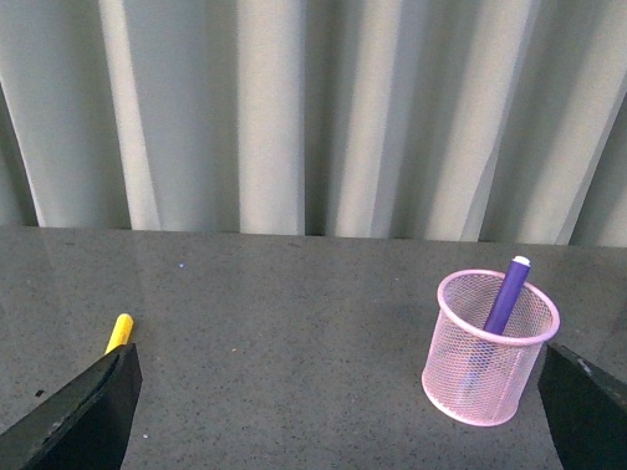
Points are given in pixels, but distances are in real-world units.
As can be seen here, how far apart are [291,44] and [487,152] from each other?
262mm

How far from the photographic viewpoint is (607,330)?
535 mm

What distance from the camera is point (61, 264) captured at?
0.577 metres

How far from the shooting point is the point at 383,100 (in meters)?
0.585

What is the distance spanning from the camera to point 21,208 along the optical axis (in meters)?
0.668

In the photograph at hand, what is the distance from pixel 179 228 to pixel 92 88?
20.1 cm

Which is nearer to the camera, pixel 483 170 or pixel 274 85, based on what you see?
pixel 274 85

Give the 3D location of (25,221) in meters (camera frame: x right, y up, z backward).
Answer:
(-0.404, 0.019, -0.676)

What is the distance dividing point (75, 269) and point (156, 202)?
0.426 ft

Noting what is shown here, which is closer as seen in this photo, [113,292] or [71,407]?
[71,407]

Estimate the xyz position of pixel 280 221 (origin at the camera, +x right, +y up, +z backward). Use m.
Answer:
(-0.044, 0.017, -0.659)

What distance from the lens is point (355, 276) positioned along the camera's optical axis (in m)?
0.592

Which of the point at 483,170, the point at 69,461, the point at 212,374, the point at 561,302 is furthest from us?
the point at 483,170

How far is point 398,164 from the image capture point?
647 mm

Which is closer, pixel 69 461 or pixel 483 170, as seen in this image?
pixel 69 461

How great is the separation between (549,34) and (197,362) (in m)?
0.535

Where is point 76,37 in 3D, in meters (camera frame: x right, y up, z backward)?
(-0.270, 0.224, -0.561)

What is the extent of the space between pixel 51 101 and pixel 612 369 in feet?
2.169

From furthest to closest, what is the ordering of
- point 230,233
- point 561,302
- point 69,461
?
1. point 230,233
2. point 561,302
3. point 69,461

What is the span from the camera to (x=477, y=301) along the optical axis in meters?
0.438

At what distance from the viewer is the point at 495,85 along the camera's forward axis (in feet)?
1.867

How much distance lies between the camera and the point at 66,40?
55.4 cm

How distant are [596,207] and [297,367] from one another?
1.654 feet
